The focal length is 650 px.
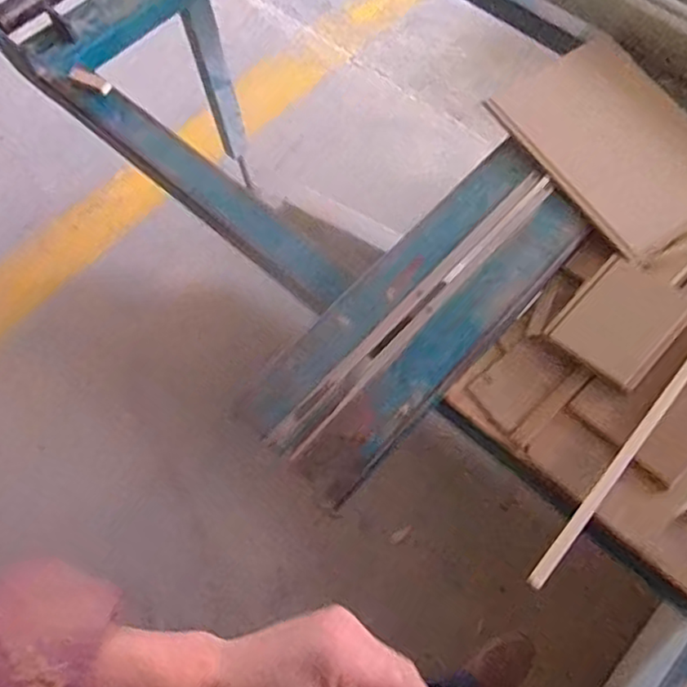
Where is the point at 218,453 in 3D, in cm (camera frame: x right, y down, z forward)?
(-29.1, 26.0, 152.6)

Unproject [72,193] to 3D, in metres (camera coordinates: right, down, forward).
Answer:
(-0.735, -0.407, 1.825)

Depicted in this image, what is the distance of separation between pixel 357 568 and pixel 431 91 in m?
1.41

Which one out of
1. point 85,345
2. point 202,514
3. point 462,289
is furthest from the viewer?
point 85,345

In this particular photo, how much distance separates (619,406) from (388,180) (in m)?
1.22

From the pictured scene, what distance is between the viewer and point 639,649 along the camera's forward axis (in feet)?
3.99

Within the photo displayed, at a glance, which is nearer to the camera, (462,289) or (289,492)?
(462,289)

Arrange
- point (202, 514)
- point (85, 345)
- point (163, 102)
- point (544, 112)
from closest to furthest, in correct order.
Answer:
point (544, 112) → point (202, 514) → point (85, 345) → point (163, 102)

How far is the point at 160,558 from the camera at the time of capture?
1.44 meters

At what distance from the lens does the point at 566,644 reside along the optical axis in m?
1.26

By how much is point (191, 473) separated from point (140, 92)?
1.17 m

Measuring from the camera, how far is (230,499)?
1.48 m

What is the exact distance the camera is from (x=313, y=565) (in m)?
1.37

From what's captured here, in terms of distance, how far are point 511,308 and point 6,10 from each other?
2.655ft

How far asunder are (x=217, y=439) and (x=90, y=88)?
2.828 ft

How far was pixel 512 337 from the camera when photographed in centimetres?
69.2

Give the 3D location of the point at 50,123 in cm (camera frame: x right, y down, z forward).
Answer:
(-85.5, -64.1, 197.5)

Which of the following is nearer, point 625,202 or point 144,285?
point 625,202

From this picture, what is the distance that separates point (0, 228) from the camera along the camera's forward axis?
180.7cm

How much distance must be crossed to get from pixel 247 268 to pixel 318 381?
101.1cm

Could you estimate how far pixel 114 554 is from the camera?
1443 mm

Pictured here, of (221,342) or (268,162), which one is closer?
(221,342)

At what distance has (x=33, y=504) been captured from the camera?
151.5 cm
